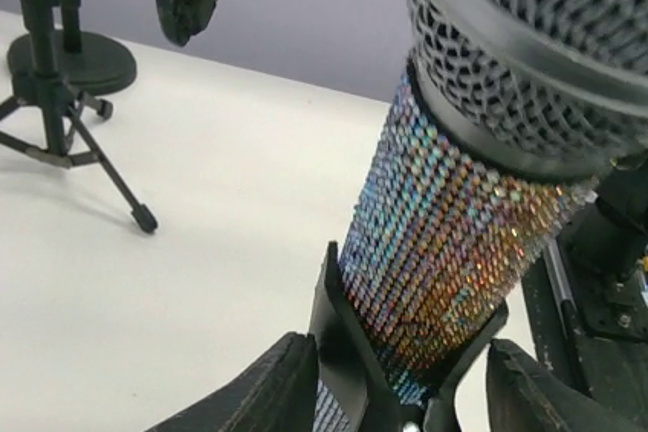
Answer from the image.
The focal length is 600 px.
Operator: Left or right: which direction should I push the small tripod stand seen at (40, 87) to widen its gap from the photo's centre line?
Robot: left
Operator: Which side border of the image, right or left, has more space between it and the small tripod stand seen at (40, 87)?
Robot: right
